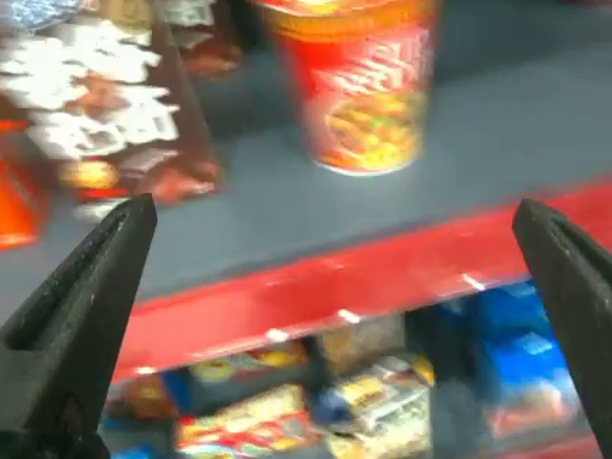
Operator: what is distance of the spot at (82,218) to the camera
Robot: 0.299 m.
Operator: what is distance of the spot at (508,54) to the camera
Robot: 0.360 m.
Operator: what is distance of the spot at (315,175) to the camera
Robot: 0.290 m.
